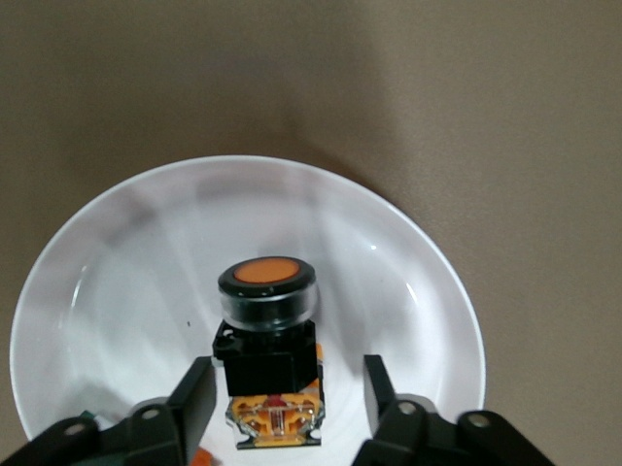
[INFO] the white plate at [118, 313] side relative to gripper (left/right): Left.
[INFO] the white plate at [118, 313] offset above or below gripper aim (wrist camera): 2.8cm up.
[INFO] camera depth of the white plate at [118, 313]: 15.6cm.
